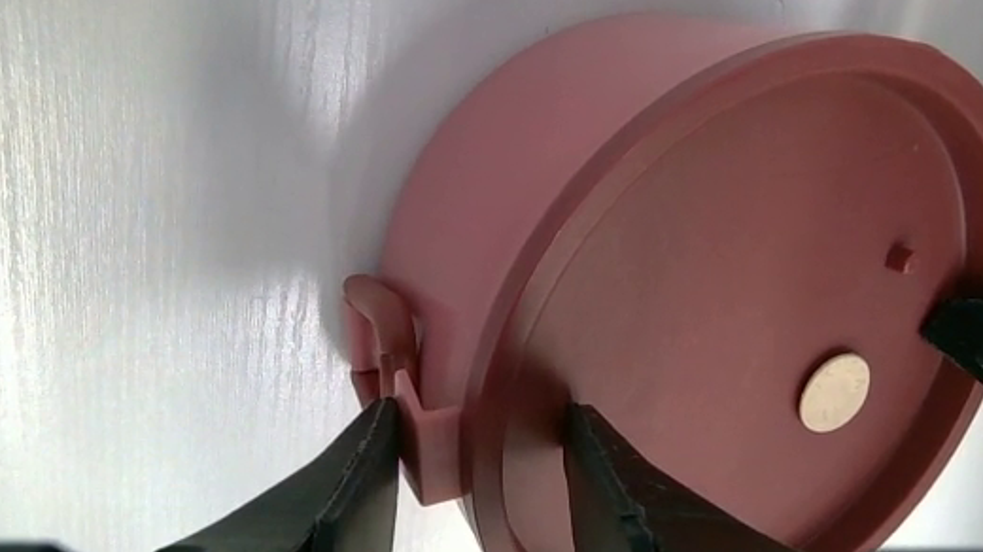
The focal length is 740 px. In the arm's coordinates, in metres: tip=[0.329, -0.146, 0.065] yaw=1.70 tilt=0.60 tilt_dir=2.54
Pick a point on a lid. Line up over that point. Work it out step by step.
Lid: at (774, 225)
Spot straight below the gripper: (488, 423)
Error right in the picture: about 0.062 m
Error up in the picture: about 0.036 m
Picture right, in the arm's axes = (cos(yaw), sin(yaw)) = (cos(1.70), sin(1.70)) = (-0.129, 0.992)
Picture up, in the arm's axes = (-sin(yaw), cos(yaw)) = (-0.992, -0.129)
Move = error right * picture right + error up * picture up = 0.062 * (-0.129, 0.992) + 0.036 * (-0.992, -0.129) = (-0.044, 0.057) m
Goal = tip + move = (0.329, -0.146) + (-0.044, 0.057) = (0.285, -0.089) m
Distance to move = sqrt((-0.044)^2 + 0.057^2) = 0.072 m
Lined up before the move (within 0.02 m)? 0.072 >= 0.02, so no
